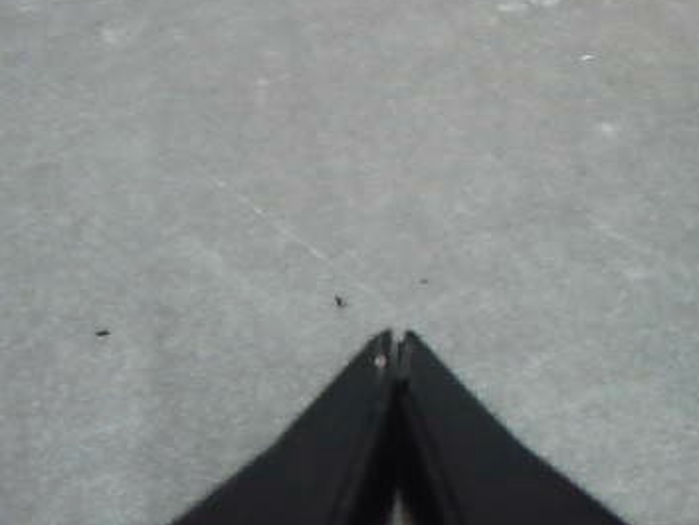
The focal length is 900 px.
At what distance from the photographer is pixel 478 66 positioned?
382 mm

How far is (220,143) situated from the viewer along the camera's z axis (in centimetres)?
35.1

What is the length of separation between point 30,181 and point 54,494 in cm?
13.9

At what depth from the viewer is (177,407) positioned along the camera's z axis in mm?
261

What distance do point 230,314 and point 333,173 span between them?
0.247 ft

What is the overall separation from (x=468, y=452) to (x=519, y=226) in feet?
0.717

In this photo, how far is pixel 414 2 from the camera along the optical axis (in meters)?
0.428

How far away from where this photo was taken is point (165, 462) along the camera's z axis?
0.248 meters

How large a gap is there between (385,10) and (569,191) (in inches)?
6.08

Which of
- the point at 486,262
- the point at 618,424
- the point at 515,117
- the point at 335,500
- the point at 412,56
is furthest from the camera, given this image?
the point at 412,56

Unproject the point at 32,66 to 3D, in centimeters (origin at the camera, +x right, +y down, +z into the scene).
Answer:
(-14.1, -8.8, 40.3)

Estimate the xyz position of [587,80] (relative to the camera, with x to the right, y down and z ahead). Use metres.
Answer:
(0.100, -0.077, 0.369)

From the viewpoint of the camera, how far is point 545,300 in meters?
0.280

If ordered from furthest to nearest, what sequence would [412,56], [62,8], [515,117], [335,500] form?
[62,8] → [412,56] → [515,117] → [335,500]

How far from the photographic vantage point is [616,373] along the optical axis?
0.258 meters

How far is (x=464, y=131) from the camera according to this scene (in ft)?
1.142

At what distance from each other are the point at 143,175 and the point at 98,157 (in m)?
0.023

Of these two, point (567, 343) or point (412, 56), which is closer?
point (567, 343)

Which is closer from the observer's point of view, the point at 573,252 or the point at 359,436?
the point at 359,436

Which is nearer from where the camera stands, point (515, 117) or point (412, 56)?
point (515, 117)

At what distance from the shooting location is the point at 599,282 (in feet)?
0.933

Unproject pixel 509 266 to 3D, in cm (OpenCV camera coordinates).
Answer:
(5.2, 0.1, 29.2)

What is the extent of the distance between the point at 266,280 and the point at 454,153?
0.302ft
